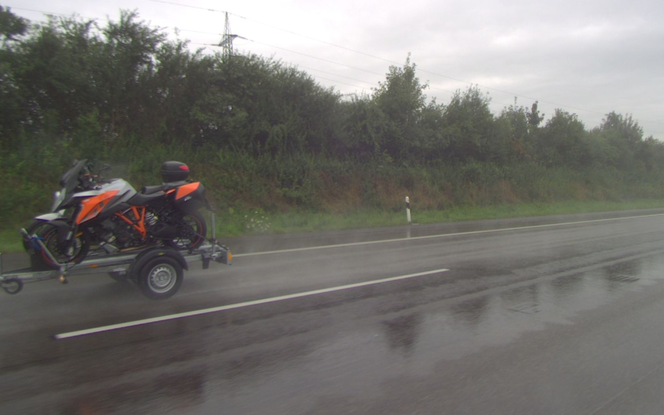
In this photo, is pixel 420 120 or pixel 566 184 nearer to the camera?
pixel 420 120

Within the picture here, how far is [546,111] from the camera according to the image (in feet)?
128

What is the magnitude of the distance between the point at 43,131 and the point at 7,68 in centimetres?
294

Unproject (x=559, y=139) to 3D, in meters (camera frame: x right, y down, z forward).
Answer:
(18.73, -5.42, 38.58)

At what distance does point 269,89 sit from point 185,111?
4673mm

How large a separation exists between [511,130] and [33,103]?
29.4m

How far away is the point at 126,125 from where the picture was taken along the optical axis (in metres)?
19.1

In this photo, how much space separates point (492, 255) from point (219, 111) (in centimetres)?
1459

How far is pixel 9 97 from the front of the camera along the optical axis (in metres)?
16.1

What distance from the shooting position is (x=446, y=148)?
1219 inches

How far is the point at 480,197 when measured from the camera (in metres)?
27.0

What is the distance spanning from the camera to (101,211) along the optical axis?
7018mm

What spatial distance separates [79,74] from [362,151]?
48.7ft

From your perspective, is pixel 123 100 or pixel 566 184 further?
pixel 566 184

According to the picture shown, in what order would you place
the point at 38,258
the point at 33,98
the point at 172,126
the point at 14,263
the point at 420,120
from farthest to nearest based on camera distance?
the point at 420,120, the point at 172,126, the point at 33,98, the point at 38,258, the point at 14,263

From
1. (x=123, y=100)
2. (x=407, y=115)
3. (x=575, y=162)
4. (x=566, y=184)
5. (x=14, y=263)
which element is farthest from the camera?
(x=575, y=162)

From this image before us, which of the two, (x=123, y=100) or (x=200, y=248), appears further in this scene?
(x=123, y=100)

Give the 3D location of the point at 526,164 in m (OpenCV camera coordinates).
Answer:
(14.25, -3.01, 34.38)

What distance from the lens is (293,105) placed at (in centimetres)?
2330

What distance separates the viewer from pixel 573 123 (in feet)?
133

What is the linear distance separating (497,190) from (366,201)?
10.2 m

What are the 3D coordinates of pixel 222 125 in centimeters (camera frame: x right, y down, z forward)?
(-478, -343, 2093)

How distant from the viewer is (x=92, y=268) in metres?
6.42
